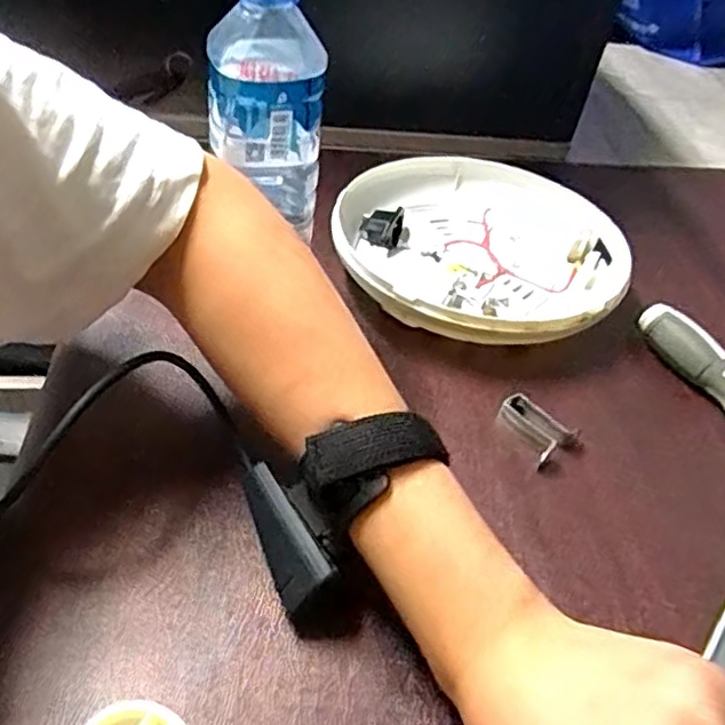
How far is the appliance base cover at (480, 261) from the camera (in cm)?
49.5
